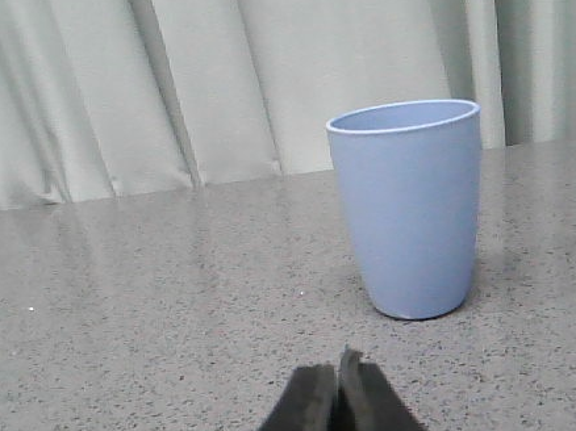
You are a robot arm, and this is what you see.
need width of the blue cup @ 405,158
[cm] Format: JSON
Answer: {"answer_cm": 7}
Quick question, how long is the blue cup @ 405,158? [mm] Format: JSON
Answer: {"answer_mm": 121}
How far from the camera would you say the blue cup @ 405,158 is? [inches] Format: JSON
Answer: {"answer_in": 12}
